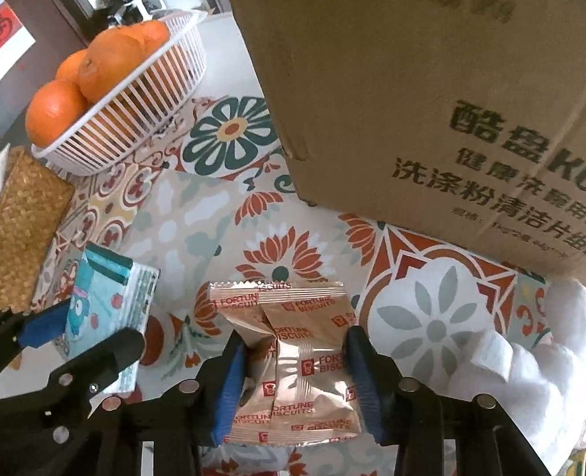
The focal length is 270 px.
distance from pixel (473, 301) to the biscuit packet at (293, 366) - 0.107 m
distance from pixel (289, 80) to the cardboard box at (425, 92) - 0.044 m
distance from pixel (513, 312) to pixel (98, 316) - 0.226 m
distance from pixel (79, 208) to pixel (390, 289) - 0.315 m
the biscuit packet at (293, 366) camera range - 0.097 m
pixel (79, 208) depth from viewpoint - 0.235 m
